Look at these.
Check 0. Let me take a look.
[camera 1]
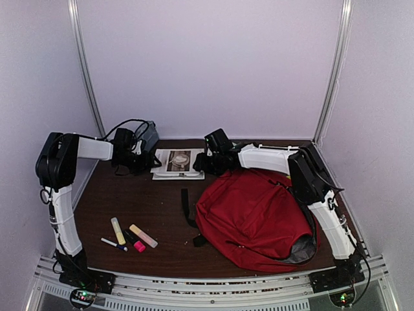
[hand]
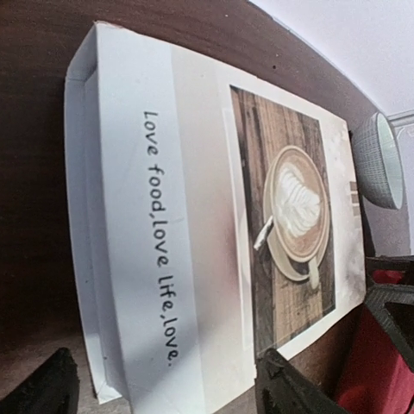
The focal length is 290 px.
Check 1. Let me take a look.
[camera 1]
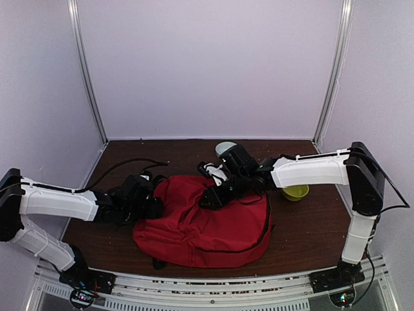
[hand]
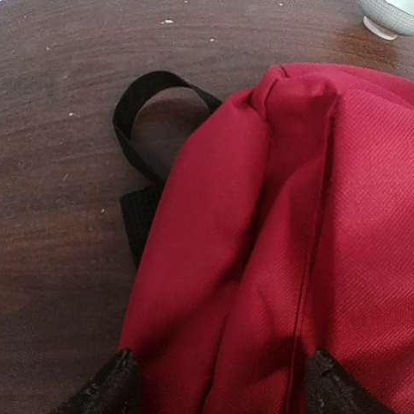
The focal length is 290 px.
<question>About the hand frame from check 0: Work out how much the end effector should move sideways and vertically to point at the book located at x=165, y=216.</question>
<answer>1 mm left, 47 mm up</answer>
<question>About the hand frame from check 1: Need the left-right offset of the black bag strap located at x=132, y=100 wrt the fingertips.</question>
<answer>67 mm left</answer>
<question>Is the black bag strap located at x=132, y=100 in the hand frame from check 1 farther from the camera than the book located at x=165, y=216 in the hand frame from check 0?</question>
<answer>yes</answer>
